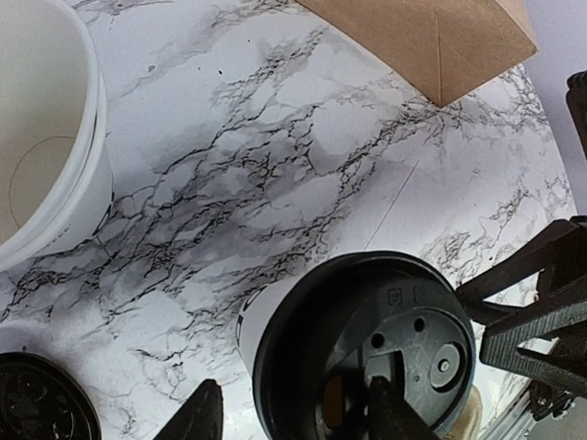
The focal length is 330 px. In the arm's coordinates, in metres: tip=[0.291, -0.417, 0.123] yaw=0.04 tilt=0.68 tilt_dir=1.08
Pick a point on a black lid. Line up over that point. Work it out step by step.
Black lid: at (30, 406)
Going straight down, the gripper lands at: (294, 393)
Gap right in the image ~ -0.131 m
Gap up in the image ~ -0.051 m
Image right, in the arm's axes = (cos(yaw), sin(yaw)) = (cos(0.04), sin(0.04)) = (0.999, 0.040)
Image up, in the arm's axes = (-sin(yaw), cos(yaw)) = (-0.040, 0.999)
Move = gap right * image right + gap up * image up = -0.131 * (0.999, 0.040) + (-0.051) * (-0.040, 0.999) = (-0.129, -0.056) m
Goal = tip + move = (0.291, -0.417) + (-0.129, -0.056) = (0.162, -0.473) m
Distance to move = sqrt((-0.129)**2 + (-0.056)**2) = 0.141 m
Lined up before the move (within 0.02 m)? 0.141 >= 0.02, so no
